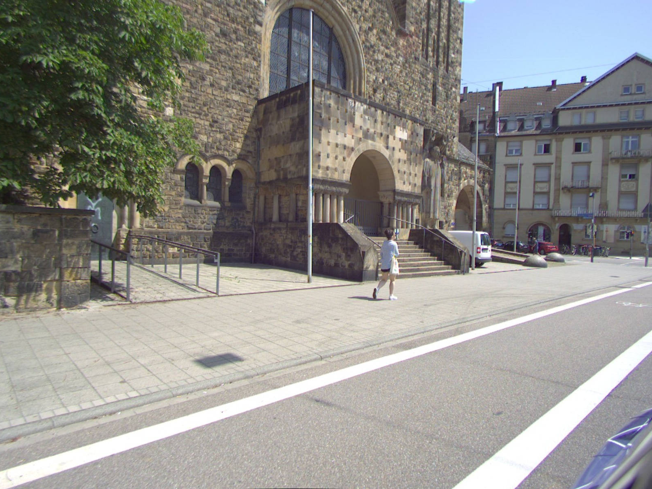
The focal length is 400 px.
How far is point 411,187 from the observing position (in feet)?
63.1

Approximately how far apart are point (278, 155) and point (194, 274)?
6.25m

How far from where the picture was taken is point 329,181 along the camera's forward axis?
15387mm

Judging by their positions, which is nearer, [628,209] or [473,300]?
[473,300]

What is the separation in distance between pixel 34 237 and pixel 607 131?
63597 mm

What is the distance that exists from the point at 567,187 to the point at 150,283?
190 feet

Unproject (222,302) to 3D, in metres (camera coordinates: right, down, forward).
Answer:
(-2.14, 1.15, 8.19)

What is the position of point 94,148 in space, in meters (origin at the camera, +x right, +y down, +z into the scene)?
(-4.10, -1.64, 6.88)

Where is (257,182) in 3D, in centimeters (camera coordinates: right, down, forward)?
(-296, -257, 1715)

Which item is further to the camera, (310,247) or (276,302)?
(310,247)

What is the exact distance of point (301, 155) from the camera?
15210mm

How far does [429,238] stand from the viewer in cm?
1876

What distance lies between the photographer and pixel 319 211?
15338 millimetres

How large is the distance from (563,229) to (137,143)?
204ft

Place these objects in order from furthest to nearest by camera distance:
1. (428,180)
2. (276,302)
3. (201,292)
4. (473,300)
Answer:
(428,180) → (473,300) → (201,292) → (276,302)

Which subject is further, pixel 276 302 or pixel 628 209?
pixel 628 209

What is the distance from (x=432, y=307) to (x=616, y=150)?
186ft

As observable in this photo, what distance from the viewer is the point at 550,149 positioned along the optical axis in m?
60.8

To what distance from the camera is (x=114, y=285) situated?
8.54 meters

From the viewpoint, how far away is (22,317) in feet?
19.9

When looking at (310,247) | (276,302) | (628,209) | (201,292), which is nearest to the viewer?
(276,302)

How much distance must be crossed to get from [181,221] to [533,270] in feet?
55.3

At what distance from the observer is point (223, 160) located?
1618 centimetres
